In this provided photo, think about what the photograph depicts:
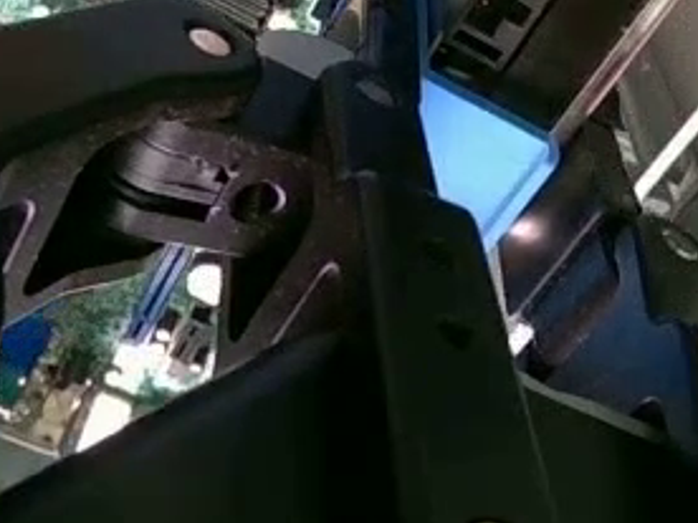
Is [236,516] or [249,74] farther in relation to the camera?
[249,74]

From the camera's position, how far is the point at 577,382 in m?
0.12

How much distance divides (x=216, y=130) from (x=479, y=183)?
0.174ft

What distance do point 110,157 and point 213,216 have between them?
1.3 centimetres

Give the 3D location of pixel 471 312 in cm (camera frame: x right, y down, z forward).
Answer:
(1.0, 0.4, 8.6)

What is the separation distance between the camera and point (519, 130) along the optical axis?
5.57 inches

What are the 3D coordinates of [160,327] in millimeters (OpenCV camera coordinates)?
(-79, 27, 434)

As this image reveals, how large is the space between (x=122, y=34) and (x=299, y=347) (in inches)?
1.52

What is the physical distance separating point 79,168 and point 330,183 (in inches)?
0.94

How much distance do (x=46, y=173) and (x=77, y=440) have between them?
373 millimetres

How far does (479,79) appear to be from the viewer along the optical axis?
0.14 metres

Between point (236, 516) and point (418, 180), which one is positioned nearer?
point (236, 516)

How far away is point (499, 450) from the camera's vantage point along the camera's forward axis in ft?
0.24

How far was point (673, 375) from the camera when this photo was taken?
0.10 meters

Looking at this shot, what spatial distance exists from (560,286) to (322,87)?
1.63 inches

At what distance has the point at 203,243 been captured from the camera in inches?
4.39

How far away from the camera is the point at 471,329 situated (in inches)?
3.30

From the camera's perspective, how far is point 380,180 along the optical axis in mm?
96

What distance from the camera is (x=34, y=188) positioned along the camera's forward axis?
0.09 metres

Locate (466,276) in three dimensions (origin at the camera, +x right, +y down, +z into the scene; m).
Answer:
(0.011, 0.001, 0.089)
